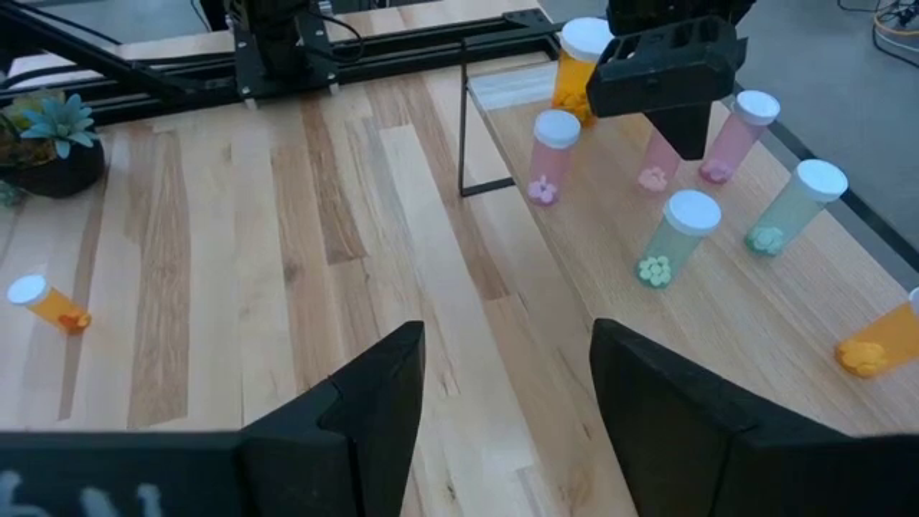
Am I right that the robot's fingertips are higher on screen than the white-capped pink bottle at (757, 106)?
no

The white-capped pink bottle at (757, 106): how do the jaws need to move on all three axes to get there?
right by 172 mm, up by 44 mm and forward by 210 mm

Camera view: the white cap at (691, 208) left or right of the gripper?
right

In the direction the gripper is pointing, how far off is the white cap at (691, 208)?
138 mm

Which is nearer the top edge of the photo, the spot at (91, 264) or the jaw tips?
the spot at (91, 264)

